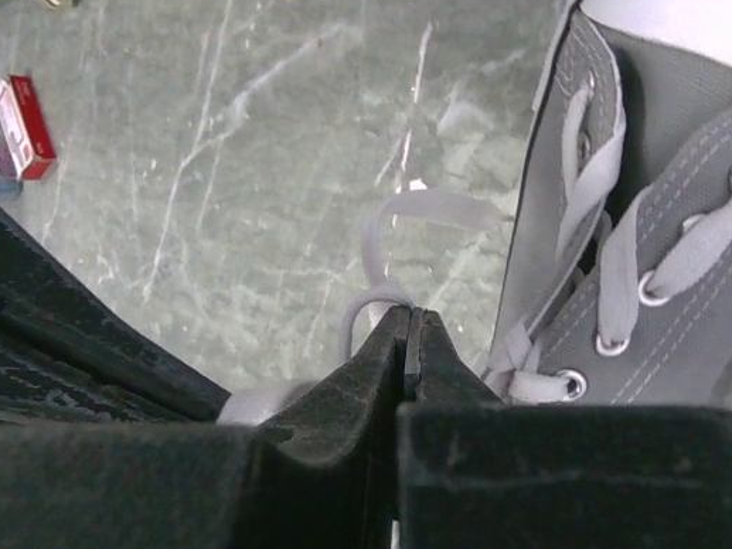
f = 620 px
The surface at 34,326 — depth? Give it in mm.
106 millimetres
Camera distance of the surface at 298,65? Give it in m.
0.284 metres
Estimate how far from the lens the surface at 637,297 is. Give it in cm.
13.7 centimetres
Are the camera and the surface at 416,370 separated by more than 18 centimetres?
no
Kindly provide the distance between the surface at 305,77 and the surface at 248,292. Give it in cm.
12.1 centimetres
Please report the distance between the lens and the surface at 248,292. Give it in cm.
34.2 centimetres
